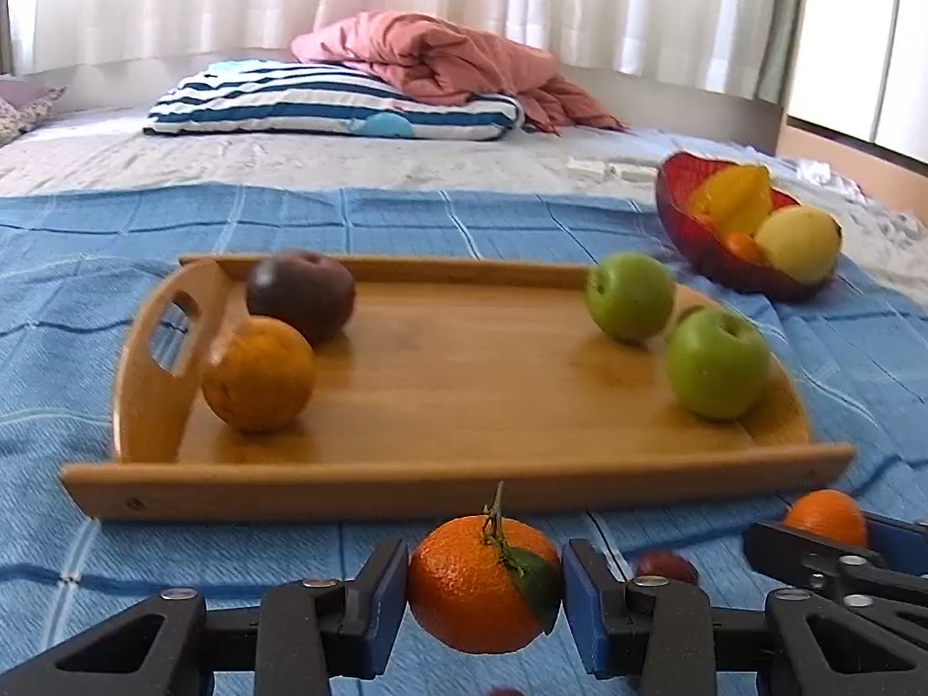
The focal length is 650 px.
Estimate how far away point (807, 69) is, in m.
1.500
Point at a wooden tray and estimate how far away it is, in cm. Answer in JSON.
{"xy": [465, 377], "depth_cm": 36.4}
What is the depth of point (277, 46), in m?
1.421
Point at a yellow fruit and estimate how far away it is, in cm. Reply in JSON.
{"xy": [802, 240], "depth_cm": 55.6}
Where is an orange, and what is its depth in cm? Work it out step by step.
Pixel: (258, 380)
Opposite edges: (226, 340), (297, 415)
Size in pixels = sqrt((297 - 226)**2 + (415 - 340)**2) = 103 px
True size ~ 4.7 cm
Distance = focal length * true size / size in pixels = 650 * 4.7 / 103 = 29.7 cm
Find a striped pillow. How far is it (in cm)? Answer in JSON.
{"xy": [254, 95], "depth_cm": 105.2}
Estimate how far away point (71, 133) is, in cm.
109.6
